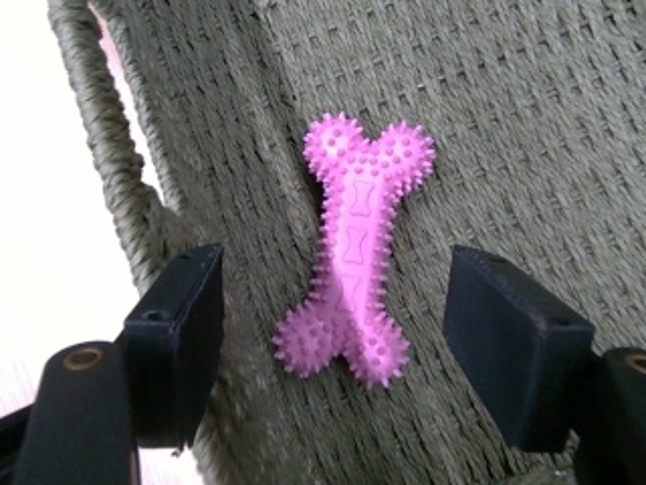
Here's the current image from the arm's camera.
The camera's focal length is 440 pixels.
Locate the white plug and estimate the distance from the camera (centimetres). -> I'd need a view that shows the white plug, and this one doesn't.
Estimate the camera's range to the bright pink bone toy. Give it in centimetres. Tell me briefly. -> 18.7 centimetres.
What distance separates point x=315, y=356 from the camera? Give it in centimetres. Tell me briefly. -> The camera is 18.3 centimetres from point x=315, y=356.
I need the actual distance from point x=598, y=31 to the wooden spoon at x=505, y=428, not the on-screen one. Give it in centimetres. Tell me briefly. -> I don't see the wooden spoon anywhere in the frame.
